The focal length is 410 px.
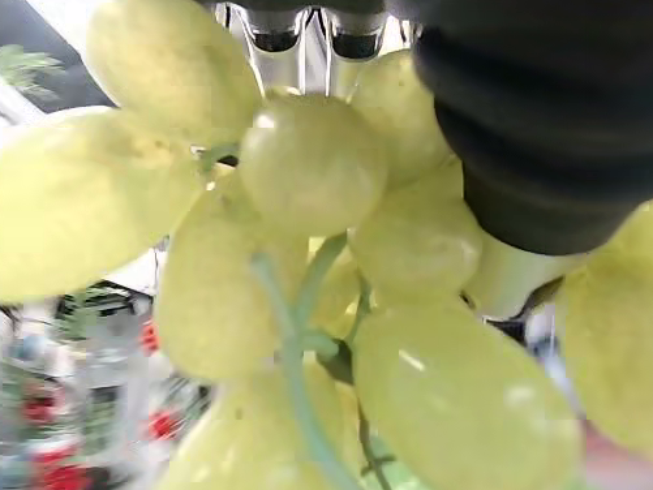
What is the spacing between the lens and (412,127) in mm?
83

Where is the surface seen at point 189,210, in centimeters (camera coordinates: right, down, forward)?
(-2.8, -0.7, 8.7)

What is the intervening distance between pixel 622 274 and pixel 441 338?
0.146 ft

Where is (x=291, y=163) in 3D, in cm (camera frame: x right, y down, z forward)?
(-0.6, -1.4, 7.2)

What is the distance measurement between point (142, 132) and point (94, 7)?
2.3 cm

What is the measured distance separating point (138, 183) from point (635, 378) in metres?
0.104

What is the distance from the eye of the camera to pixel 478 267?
0.087m

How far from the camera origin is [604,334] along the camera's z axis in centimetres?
8.4

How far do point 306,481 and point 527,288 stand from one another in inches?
2.38

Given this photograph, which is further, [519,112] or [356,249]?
[356,249]

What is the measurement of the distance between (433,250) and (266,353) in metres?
0.039

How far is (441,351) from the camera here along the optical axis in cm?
7.8

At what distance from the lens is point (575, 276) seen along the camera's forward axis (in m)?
0.092

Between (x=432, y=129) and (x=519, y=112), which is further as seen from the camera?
(x=432, y=129)

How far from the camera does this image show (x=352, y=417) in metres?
0.082

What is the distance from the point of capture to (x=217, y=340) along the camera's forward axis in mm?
80

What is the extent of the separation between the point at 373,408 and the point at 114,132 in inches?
2.89

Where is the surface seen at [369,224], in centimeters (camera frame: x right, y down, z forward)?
(0.9, -0.4, 8.4)

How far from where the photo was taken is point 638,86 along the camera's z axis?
0.168 ft

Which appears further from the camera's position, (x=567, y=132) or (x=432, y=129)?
(x=432, y=129)

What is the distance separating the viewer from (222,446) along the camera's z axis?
7.4 centimetres
